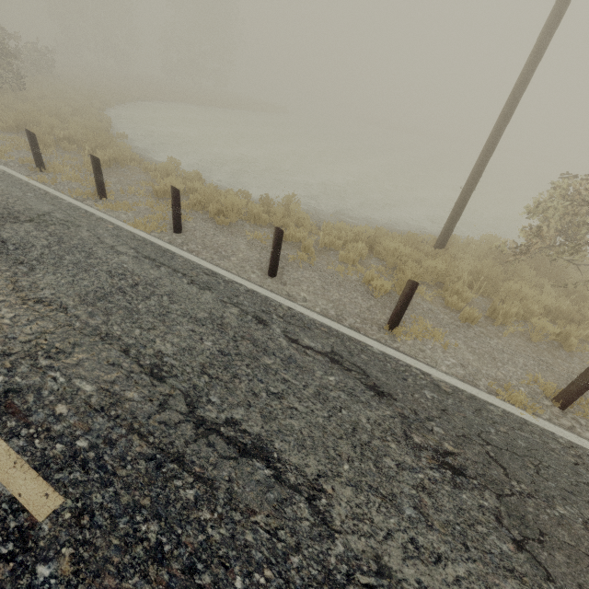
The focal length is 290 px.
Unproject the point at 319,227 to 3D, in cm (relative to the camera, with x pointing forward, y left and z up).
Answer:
(913, -78, 207)

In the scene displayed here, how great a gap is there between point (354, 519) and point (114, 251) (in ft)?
17.7

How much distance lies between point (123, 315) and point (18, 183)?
5.90 m

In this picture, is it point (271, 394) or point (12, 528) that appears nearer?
point (12, 528)

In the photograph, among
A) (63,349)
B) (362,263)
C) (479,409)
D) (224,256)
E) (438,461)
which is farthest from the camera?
(362,263)

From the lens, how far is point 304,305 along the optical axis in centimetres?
528

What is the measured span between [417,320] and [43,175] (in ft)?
33.6

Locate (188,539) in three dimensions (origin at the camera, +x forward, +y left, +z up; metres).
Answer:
(2.22, 0.80, -1.85)

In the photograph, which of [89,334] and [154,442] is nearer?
[154,442]

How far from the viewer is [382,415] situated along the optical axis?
137 inches

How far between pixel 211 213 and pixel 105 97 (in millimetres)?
20204

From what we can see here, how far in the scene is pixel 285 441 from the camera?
2977 mm

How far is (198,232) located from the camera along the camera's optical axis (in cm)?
696

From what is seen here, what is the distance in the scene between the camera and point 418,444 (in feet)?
10.7

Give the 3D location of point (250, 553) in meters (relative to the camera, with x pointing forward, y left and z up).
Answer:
(2.22, 0.33, -1.95)

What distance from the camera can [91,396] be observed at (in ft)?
9.81

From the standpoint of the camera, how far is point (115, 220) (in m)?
6.38

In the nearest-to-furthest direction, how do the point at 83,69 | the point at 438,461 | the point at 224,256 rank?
1. the point at 438,461
2. the point at 224,256
3. the point at 83,69

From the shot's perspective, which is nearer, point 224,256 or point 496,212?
point 224,256

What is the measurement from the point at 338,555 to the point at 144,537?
4.87 ft

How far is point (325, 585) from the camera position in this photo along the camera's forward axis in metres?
2.15

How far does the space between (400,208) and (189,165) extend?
927 cm
